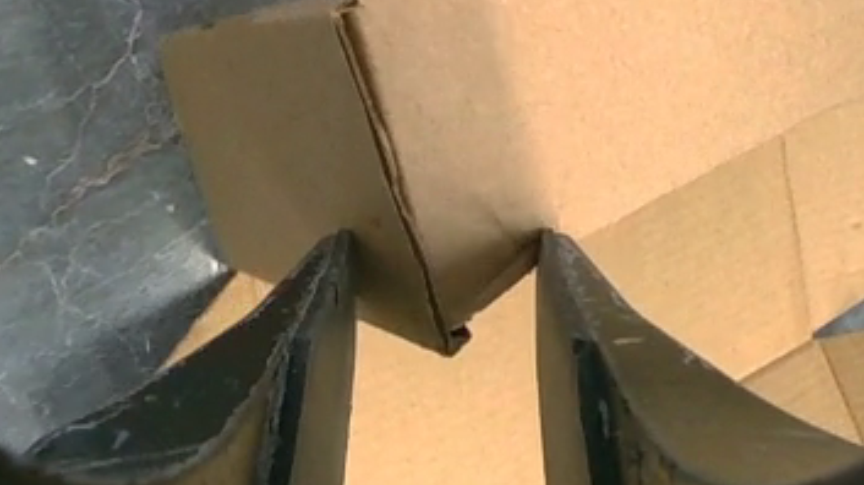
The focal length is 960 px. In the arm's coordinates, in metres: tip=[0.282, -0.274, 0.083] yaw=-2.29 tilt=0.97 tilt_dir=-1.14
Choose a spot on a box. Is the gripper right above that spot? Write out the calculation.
Box: at (664, 82)
Spot straight below the gripper: (442, 260)
Error right in the picture ≈ 0.034 m
Error up in the picture ≈ 0.027 m
Picture right, in the arm's axes = (cos(yaw), sin(yaw)) = (cos(-2.29), sin(-2.29)) = (-0.659, -0.752)
Picture up, in the arm's axes = (-sin(yaw), cos(yaw)) = (0.752, -0.659)
Move = error right × picture right + error up × picture up = 0.034 × (-0.659, -0.752) + 0.027 × (0.752, -0.659) = (-0.002, -0.043) m
Goal = tip + move = (0.282, -0.274) + (-0.002, -0.043) = (0.280, -0.317) m
Distance to move = √((-0.002)² + (-0.043)²) = 0.043 m
Lined up (within 0.02 m)? 0.043 ≥ 0.02, so no
